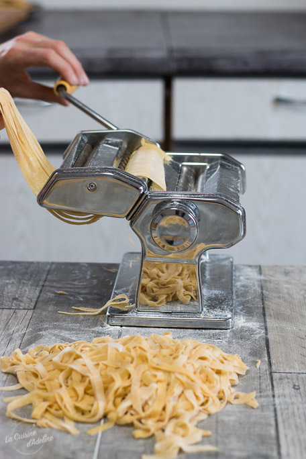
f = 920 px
How distant is the metal crank handle near (82,107) from the pasta machine base near (182,317)? Reply in plain English.
Answer:
They're about 11.1 in apart.
need width of the pasta machine roller near (158,222)
Reply in plain English.
Answer:
The pasta machine roller near (158,222): about 7.3 in.
